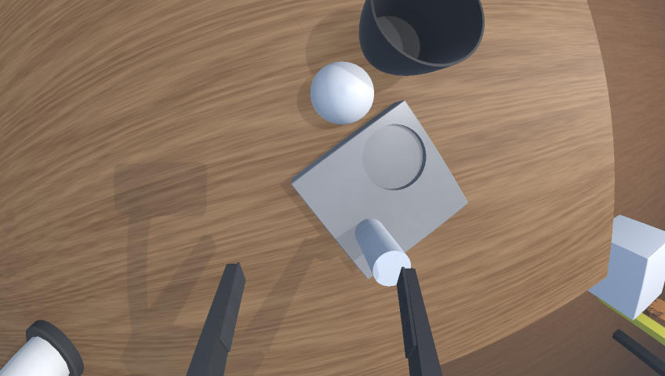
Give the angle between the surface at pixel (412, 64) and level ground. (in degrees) 90°
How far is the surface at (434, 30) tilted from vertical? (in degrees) 10°
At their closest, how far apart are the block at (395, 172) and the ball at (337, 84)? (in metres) 0.007 meters
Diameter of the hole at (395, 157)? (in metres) 0.046 meters
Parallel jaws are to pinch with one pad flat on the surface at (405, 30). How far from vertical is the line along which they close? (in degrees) 0°
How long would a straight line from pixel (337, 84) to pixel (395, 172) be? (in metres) 0.076 meters
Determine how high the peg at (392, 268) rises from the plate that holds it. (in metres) 0.059 meters
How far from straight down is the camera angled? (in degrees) 12°
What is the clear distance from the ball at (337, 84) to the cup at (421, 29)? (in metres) 0.007 meters
